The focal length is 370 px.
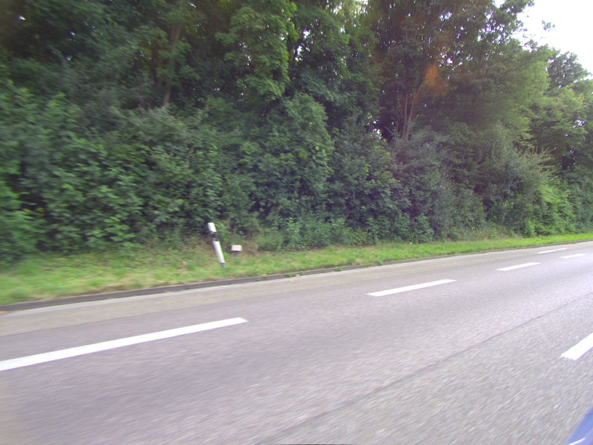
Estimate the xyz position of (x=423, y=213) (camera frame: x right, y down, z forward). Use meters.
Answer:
(6.37, -0.41, 18.13)

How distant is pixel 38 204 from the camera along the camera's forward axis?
10.0 metres

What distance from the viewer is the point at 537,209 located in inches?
1101

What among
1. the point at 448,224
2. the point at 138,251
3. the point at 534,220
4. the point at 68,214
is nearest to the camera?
the point at 68,214

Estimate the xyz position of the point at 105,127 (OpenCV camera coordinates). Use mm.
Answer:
(-5858, -2804, 11579)

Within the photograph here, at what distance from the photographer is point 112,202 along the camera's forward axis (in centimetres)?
974

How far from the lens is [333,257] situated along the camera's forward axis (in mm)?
11776

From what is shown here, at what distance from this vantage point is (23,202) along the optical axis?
9490 millimetres

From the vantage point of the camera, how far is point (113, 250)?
993 centimetres

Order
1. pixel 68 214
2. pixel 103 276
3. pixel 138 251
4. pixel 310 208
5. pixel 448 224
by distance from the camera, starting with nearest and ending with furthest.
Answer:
pixel 103 276, pixel 68 214, pixel 138 251, pixel 310 208, pixel 448 224

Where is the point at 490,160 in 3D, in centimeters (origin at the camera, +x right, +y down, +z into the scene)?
(1351, -414, 2488)

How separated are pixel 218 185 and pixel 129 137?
3033 mm

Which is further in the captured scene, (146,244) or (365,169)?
(365,169)

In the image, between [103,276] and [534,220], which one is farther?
[534,220]

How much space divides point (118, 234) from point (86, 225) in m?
0.87

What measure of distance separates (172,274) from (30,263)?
292 centimetres

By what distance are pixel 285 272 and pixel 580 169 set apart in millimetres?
41163

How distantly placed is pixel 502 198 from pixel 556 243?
431 cm

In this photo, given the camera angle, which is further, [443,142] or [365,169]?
[443,142]

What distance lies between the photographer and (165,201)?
10.8 meters

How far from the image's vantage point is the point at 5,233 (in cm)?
828

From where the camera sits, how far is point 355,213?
15.9 m

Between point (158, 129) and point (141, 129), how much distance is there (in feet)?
1.68
